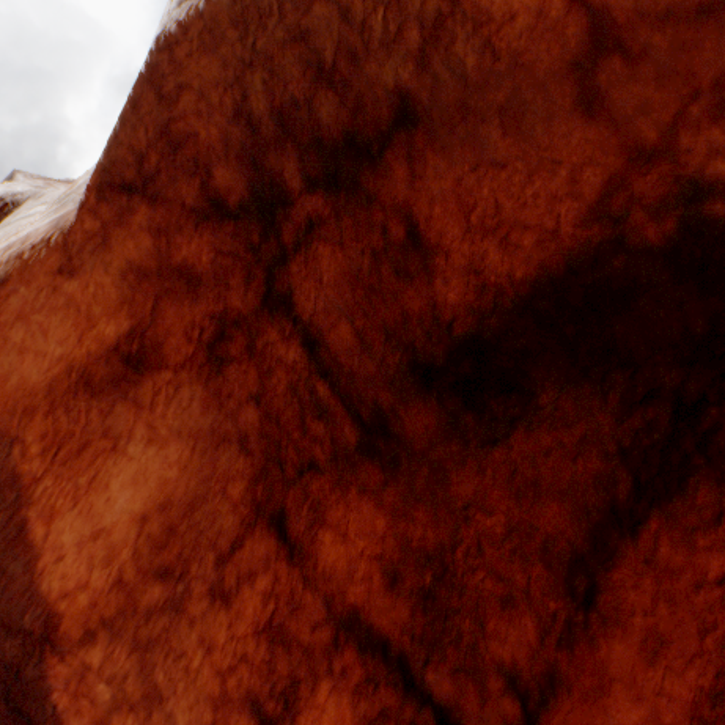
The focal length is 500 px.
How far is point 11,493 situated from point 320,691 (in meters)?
2.42

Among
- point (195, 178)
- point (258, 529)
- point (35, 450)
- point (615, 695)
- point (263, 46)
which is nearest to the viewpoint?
point (615, 695)

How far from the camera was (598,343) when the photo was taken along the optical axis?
1739 mm

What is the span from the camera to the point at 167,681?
270 centimetres

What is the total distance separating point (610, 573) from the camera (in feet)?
5.33

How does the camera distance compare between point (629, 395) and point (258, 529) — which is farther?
point (258, 529)

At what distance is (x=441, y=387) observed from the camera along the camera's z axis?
2.04 metres

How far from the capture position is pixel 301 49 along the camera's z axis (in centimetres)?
229

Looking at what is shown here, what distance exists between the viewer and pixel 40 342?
3.43 metres

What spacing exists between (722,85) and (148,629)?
361 cm

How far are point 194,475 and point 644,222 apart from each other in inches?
105

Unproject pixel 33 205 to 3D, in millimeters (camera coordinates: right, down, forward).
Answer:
(-4025, -1884, 6437)

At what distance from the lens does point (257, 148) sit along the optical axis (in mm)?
2587

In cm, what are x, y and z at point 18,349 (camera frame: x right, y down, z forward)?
(-235, -7, 349)

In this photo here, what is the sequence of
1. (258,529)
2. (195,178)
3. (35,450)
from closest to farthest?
1. (258,529)
2. (195,178)
3. (35,450)

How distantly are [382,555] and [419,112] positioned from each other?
1815mm

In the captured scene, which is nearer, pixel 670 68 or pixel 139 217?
pixel 670 68

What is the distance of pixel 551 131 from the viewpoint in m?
1.82

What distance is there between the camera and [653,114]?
5.46 ft

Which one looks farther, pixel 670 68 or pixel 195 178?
pixel 195 178

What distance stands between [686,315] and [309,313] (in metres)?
1.55

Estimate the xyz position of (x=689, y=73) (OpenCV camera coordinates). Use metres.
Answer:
(1.00, -0.87, 1.61)

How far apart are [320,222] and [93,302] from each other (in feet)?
6.02
